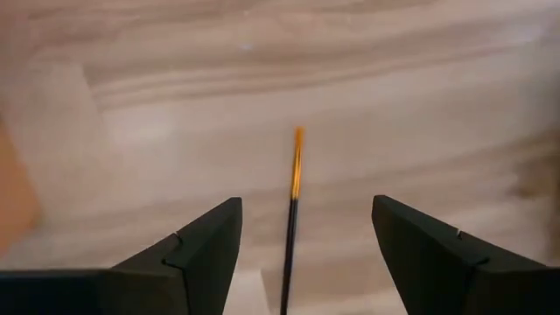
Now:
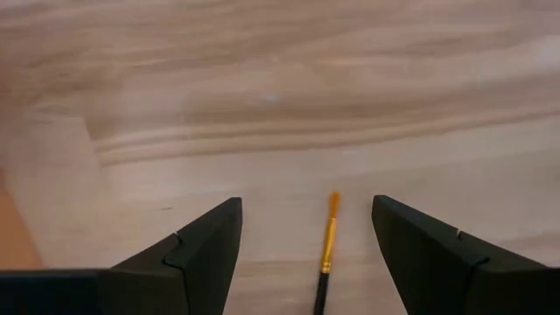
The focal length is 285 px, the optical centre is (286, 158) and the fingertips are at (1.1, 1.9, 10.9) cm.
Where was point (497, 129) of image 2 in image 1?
[419, 72]
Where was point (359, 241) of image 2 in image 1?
[320, 170]
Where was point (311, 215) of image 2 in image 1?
[280, 148]
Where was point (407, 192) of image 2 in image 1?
[355, 127]
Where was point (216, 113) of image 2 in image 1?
[200, 61]
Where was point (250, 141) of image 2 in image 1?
[229, 85]
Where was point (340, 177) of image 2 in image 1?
[302, 114]
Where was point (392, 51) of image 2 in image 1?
[338, 7]
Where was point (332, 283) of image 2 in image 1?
[300, 208]
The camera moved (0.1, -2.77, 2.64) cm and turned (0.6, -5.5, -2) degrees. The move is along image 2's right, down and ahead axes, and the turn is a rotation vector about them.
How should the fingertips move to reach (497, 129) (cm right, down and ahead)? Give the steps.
Match in image 1: (419, 72)
Lens distortion: small
Without the rotation = (419, 72) rotated by (-0.6, 5.5, 2) degrees = (457, 76)
Parallax in y = 76 − 129 = -53 px
Pixels from centre = 76 − 158 = -82 px
Depth = (focal length × move down − pixels from centre × move ahead) ÷ parallax = (285 × (-2.77) − (-82) × 2.64) ÷ (-53) = (-789.45 − (-216.48)) ÷ (-53) = -572.97 ÷ (-53) = 10.8 cm
Right of the camera = (x − centre x) × depth ÷ focal length = (497 − 286) × 10.8 ÷ 285 = 8.0 cm
Down from the camera = (y − centre y) × depth ÷ focal length = (129 − 158) × 10.8 ÷ 285 = -1.1 cm
Offset = (right, down, depth) − fingertips = (8.0, -1.1, 10.8) − (1.1, 1.9, 10.9) = (6.9, -3.0, -0.1) cm
Between the fingers? no
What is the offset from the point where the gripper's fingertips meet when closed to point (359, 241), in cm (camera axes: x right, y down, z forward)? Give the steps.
Match in image 1: (320, 170)
Lens distortion: small
Without the rotation = (320, 170) rotated by (-0.6, 5.5, 2) degrees = (348, 175)
Parallax in y = 175 − 241 = -66 px
Pixels from centre = 175 − 158 = 17 px
Depth = (focal length × move down − pixels from centre × move ahead) ÷ parallax = (285 × (-2.77) − 17 × 2.64) ÷ (-66) = (-789.45 − 44.88) ÷ (-66) = -834.33 ÷ (-66) = 12.6 cm
Right of the camera = (x − centre x) × depth ÷ focal length = (359 − 286) × 12.6 ÷ 285 = 3.2 cm
Down from the camera = (y − centre y) × depth ÷ focal length = (241 − 158) × 12.6 ÷ 285 = 3.7 cm
Offset = (right, down, depth) − fingertips = (3.2, 3.7, 12.6) − (1.1, 1.9, 10.9) = (2.1, 1.8, 1.7) cm
Between the fingers? no
